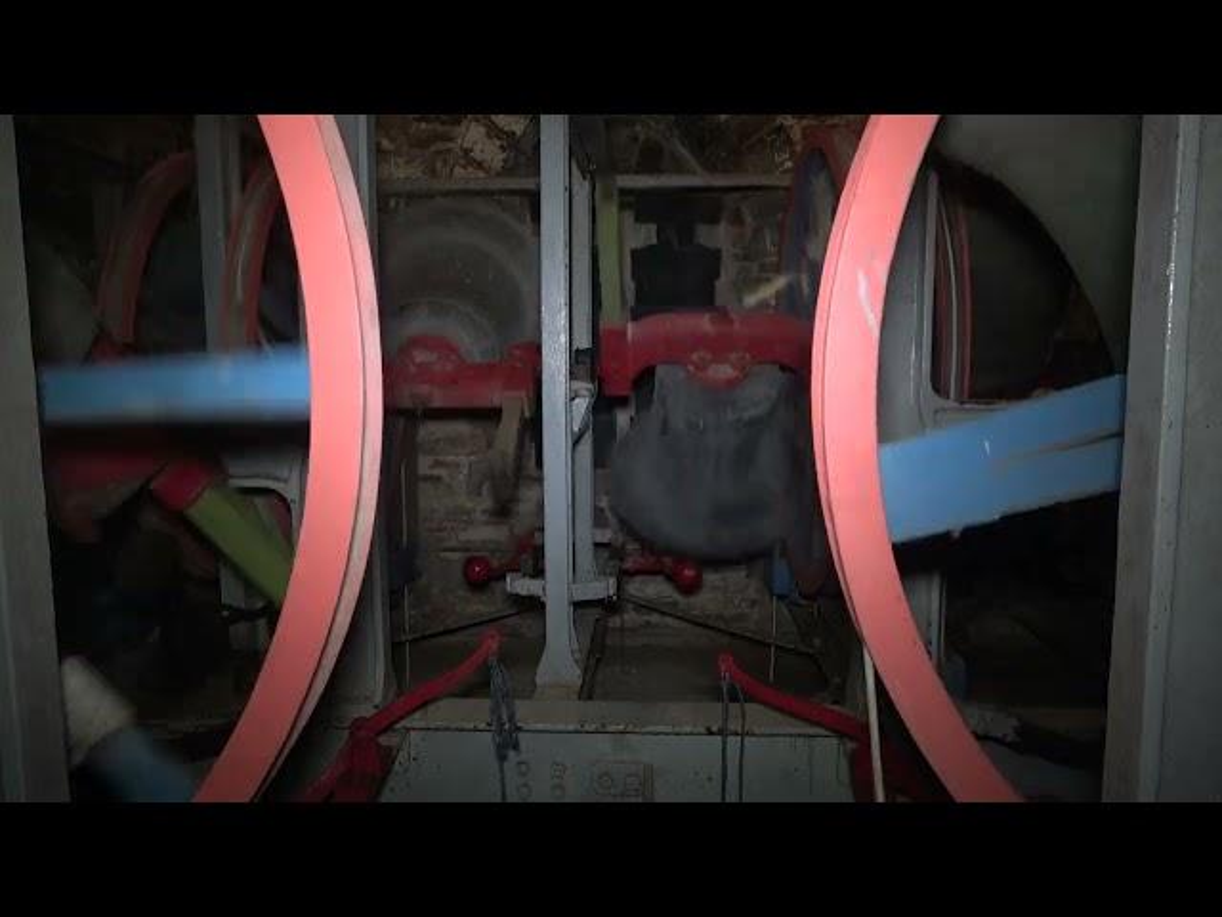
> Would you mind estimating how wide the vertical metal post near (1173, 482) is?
Around 0.16 metres
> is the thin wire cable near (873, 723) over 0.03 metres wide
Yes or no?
No
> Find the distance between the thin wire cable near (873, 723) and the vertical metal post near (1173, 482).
Around 0.68 metres
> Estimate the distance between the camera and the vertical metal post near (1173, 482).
Around 1.41 metres
